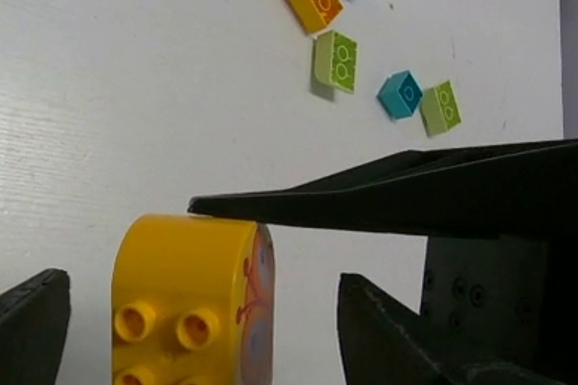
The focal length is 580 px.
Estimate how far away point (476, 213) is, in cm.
12.3
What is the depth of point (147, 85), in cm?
39.9
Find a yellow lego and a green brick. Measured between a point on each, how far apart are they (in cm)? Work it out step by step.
Yellow lego: at (194, 277), depth: about 13.6 cm
Green brick: at (337, 52), depth: about 48.8 cm
Offset across the image: about 18.4 cm
Depth offset = 48.8 - 13.6 = 35.2 cm
Distance = sqrt(offset across the image^2 + depth offset^2) = sqrt(18.4^2 + 35.2^2) = 39.7 cm
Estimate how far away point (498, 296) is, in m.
0.152
